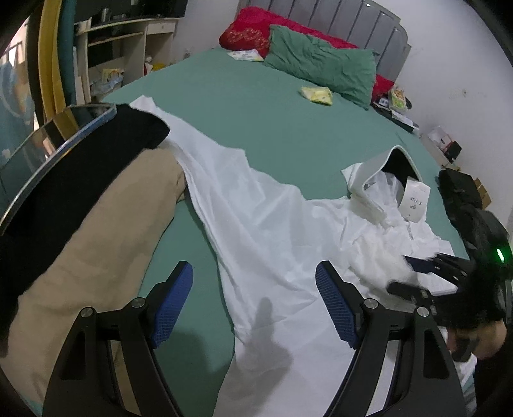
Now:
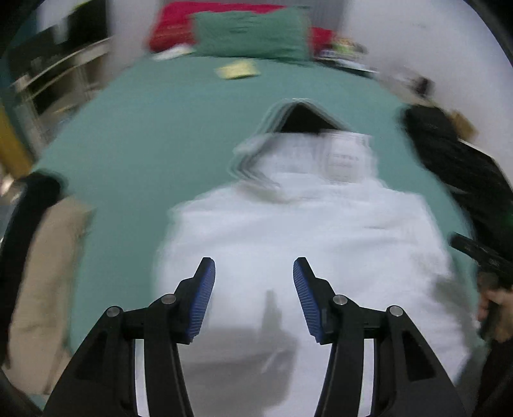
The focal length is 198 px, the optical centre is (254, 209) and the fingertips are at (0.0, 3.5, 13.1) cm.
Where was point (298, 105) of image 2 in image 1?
[398, 152]
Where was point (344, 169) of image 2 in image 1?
[411, 210]
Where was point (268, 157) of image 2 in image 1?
[374, 187]
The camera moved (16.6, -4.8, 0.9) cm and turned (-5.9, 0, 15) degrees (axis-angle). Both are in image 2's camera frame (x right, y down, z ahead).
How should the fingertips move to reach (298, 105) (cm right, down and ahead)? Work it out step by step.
Match in image 1: (398, 152)
Lens distortion: too large to triangulate
Estimated depth ~ 26.4 cm
Right of the camera ~ 6.6 cm
Down from the camera ~ -15.6 cm
From the fingertips = (right, down, depth) - fingertips = (6.6, -15.6, 26.4) - (0.0, 3.5, 13.1) = (6.6, -19.1, 13.3) cm
Would closing now pinch that exact spot? no
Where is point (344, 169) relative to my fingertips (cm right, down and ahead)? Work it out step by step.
Match in image 1: (411, 210)
Lens distortion: too large to triangulate
Estimated depth ~ 30.9 cm
Right of the camera ~ 15.4 cm
Down from the camera ~ -6.8 cm
From the fingertips = (right, down, depth) - fingertips = (15.4, -6.8, 30.9) - (0.0, 3.5, 13.1) = (15.4, -10.3, 17.8) cm
Would closing now pinch that exact spot? no
